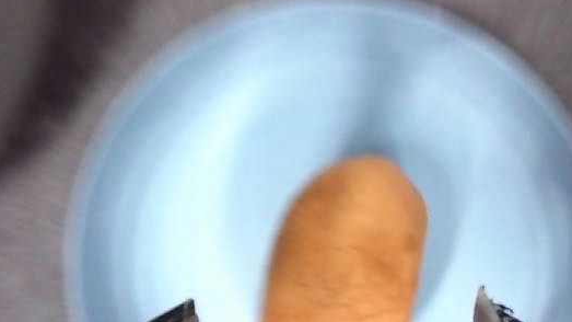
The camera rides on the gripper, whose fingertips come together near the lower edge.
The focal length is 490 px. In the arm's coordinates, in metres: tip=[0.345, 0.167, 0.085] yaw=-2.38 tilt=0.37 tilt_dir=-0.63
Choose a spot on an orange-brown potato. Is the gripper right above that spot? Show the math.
Orange-brown potato: pixel (343, 283)
Going straight down, the gripper lands at: (341, 302)
Error right in the picture: about 0.001 m
Error up in the picture: about 0.006 m
Picture right, in the arm's axes = (cos(yaw), sin(yaw)) = (cos(-2.38), sin(-2.38)) = (-0.724, -0.690)
Picture up, in the arm's axes = (-sin(yaw), cos(yaw)) = (0.690, -0.724)
Move = error right * picture right + error up * picture up = 0.001 * (-0.724, -0.690) + 0.006 * (0.690, -0.724) = (0.003, -0.005) m
New position = tip + move = (0.345, 0.167) + (0.003, -0.005) = (0.348, 0.162) m
Length of the move = sqrt(0.003^2 + (-0.005)^2) = 0.006 m
Lined up (within 0.02 m)? 0.006 < 0.02, so yes
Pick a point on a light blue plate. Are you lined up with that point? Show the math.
Light blue plate: pixel (199, 121)
Going straight down, the gripper lands at: (341, 302)
Error right in the picture: about -0.059 m
Error up in the picture: about 0.063 m
Picture right, in the arm's axes = (cos(yaw), sin(yaw)) = (cos(-2.38), sin(-2.38)) = (-0.724, -0.690)
Picture up, in the arm's axes = (-sin(yaw), cos(yaw)) = (0.690, -0.724)
Move = error right * picture right + error up * picture up = -0.059 * (-0.724, -0.690) + 0.063 * (0.690, -0.724) = (0.086, -0.005) m
New position = tip + move = (0.345, 0.167) + (0.086, -0.005) = (0.431, 0.162) m
Length of the move = sqrt(0.086^2 + (-0.005)^2) = 0.086 m
Lined up (within 0.02 m)? 0.086 >= 0.02, so no
